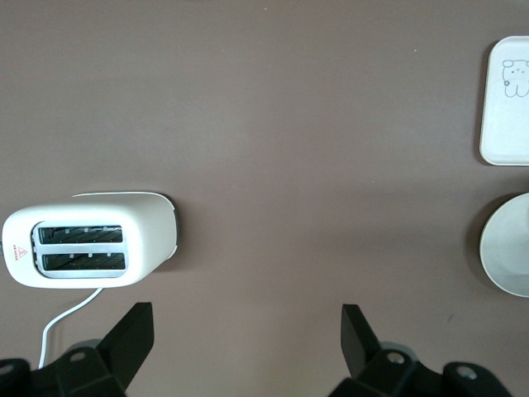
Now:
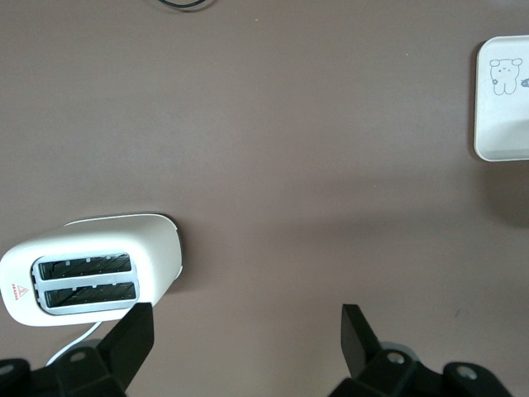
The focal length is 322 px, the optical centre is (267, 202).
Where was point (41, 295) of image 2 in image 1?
[39, 258]
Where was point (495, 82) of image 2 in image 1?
[507, 83]
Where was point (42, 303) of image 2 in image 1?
[39, 266]
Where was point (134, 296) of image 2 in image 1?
[123, 267]
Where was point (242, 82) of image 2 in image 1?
[247, 70]
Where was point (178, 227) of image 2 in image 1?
[176, 207]
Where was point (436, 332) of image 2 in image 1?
[427, 336]
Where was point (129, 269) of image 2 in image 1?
[120, 240]
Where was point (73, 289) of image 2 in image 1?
[71, 256]
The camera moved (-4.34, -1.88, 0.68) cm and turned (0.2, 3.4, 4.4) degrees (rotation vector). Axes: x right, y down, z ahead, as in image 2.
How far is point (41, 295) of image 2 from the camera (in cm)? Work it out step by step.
In image 1: (39, 258)
Lens distortion: small
Without the rotation = (39, 258) rotated by (-0.2, -3.4, -4.4) degrees = (14, 281)
Parallax in x = 14 - 41 = -27 px
Pixels from centre = 14 - 267 = -253 px
Depth = (focal length * move right - pixels from centre * move ahead) / parallax = (322 * (-4.34) - (-253) * 0.68) / (-27) = (-1397.48 - (-172.04)) / (-27) = -1225.44 / (-27) = 45.4 cm
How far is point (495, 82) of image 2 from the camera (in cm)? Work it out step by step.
In image 1: (507, 83)
Lens distortion: small
Without the rotation = (507, 83) rotated by (-0.2, -3.4, -4.4) degrees = (469, 72)
Parallax in x = 469 - 495 = -26 px
Pixels from centre = 469 - 267 = 202 px
Depth = (focal length * move right - pixels from centre * move ahead) / parallax = (322 * (-4.34) - 202 * 0.68) / (-26) = (-1397.48 - 137.36) / (-26) = -1534.84 / (-26) = 59.0 cm
